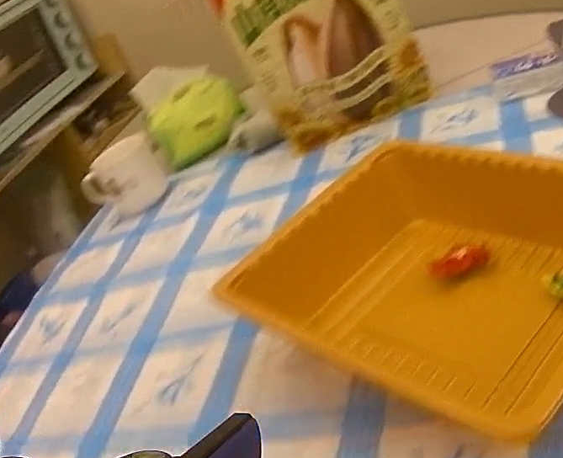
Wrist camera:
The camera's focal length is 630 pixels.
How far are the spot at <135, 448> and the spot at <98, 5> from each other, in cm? roughly 138.9 cm
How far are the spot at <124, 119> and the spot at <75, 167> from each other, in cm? roughly 21.2 cm
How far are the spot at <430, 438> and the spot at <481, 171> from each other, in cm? roughly 21.3 cm
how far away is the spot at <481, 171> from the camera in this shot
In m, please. roughly 0.464 m
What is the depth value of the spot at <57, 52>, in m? roughly 1.542 m
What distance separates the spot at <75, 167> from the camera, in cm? roughly 148.9 cm
